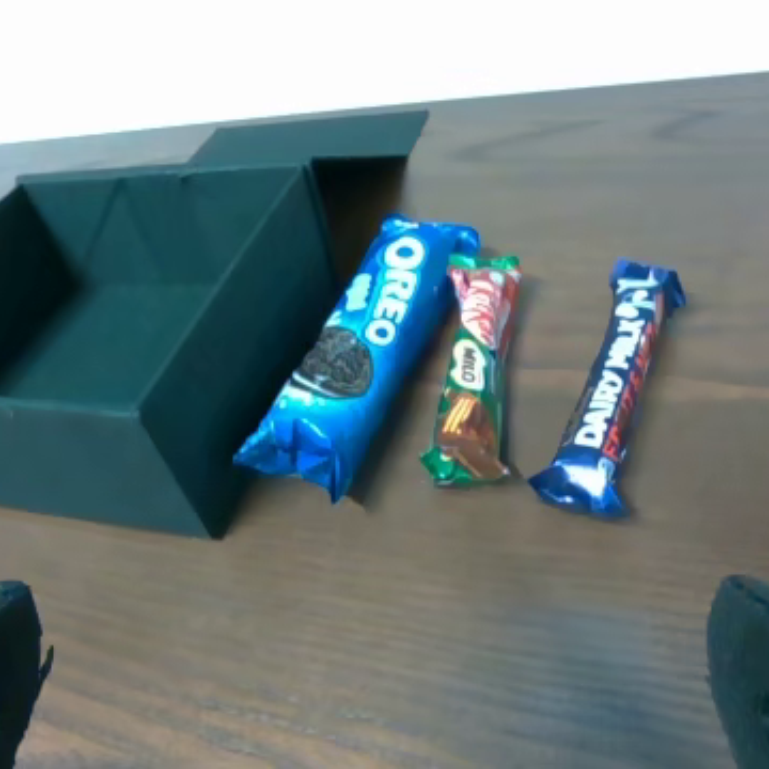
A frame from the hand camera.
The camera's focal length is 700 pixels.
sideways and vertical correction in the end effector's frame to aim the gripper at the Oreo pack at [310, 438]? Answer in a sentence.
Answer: It's 2.2 cm left and 6.3 cm down in the gripper's frame.
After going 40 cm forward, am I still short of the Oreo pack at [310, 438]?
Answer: no
